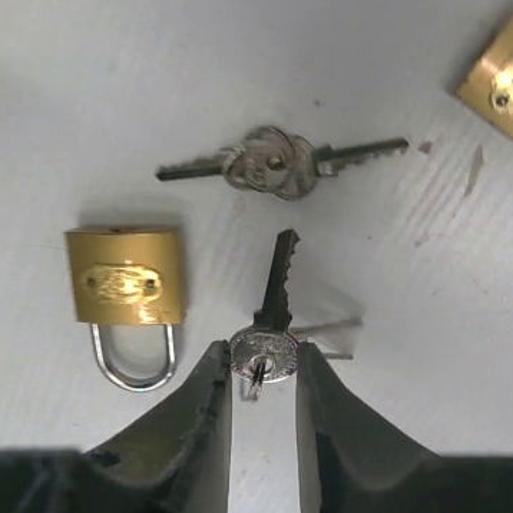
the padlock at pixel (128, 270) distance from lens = 177 mm
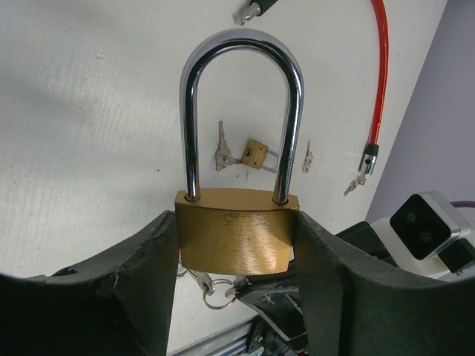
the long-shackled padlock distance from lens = 134 mm
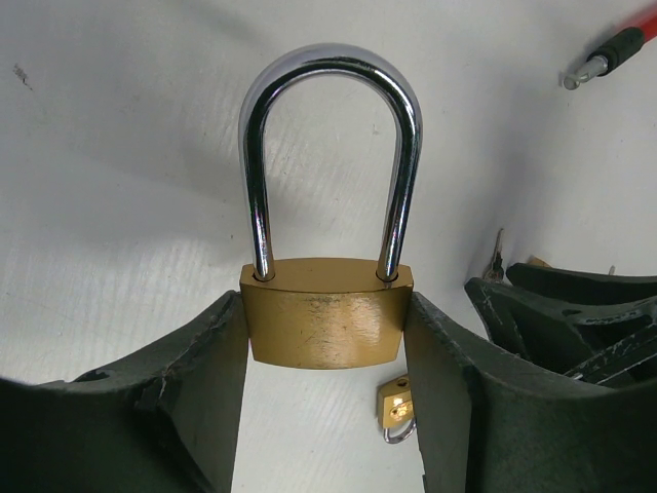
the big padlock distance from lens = 126 mm
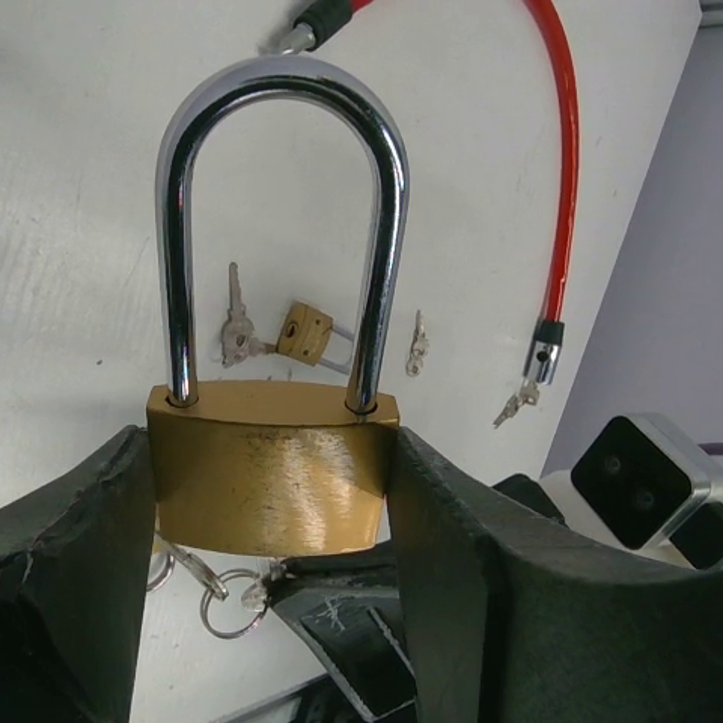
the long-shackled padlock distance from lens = 133 mm
